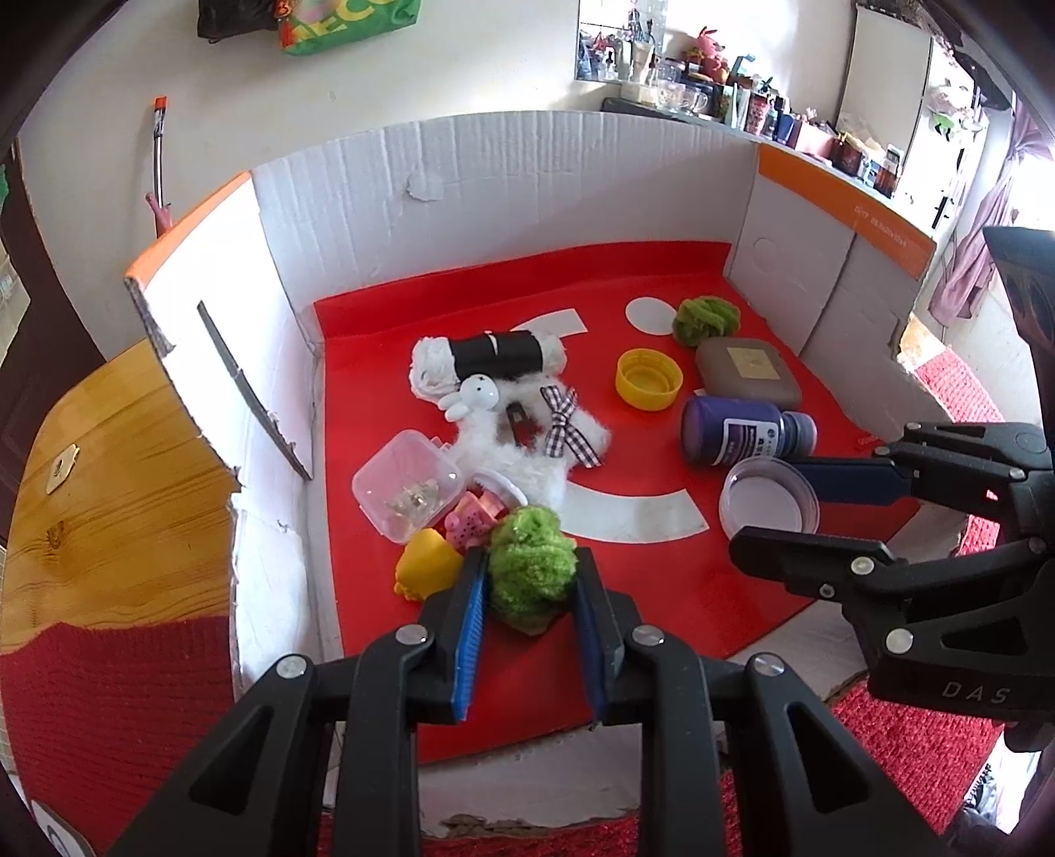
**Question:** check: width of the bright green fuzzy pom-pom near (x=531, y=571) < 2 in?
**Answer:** Yes

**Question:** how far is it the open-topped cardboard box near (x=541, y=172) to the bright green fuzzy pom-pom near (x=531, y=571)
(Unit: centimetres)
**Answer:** Approx. 18.2 cm

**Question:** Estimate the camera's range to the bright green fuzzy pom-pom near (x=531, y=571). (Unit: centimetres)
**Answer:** Approx. 10.3 cm

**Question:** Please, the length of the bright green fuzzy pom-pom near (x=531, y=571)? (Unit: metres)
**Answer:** Approx. 0.038 m

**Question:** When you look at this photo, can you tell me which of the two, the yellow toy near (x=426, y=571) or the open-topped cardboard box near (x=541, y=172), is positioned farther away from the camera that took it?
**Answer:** The open-topped cardboard box

